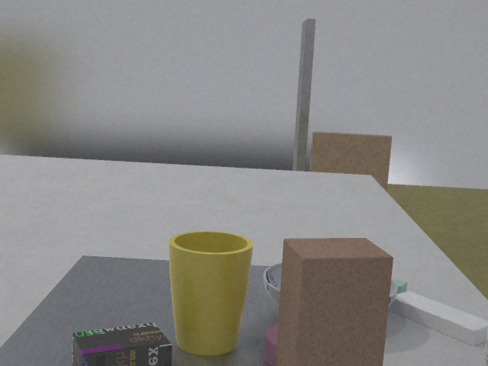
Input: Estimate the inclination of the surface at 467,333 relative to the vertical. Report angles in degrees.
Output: 0
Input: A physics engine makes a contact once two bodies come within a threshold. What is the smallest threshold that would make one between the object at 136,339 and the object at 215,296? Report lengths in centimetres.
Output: 1.8
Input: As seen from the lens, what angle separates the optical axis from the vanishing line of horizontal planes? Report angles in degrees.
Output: 11
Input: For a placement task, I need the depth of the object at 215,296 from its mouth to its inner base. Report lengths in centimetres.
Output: 9.0
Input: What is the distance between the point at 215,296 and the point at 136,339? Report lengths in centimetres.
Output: 7.1
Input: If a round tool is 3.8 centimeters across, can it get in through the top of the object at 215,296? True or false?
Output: True
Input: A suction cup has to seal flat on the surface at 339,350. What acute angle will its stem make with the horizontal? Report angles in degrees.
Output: 0
